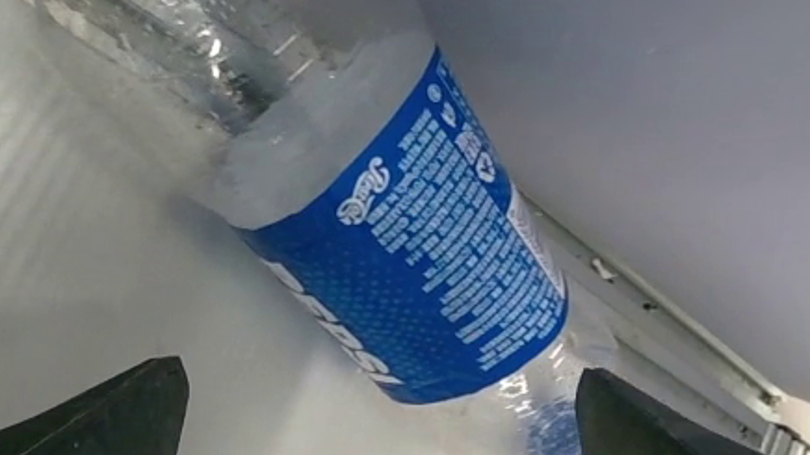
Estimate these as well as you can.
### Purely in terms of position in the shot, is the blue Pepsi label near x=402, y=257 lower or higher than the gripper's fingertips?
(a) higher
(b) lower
a

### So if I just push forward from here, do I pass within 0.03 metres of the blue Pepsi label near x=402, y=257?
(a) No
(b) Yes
b

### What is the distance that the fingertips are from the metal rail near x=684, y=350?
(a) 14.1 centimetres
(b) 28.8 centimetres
b

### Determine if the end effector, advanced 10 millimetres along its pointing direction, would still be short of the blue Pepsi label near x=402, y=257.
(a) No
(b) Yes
b

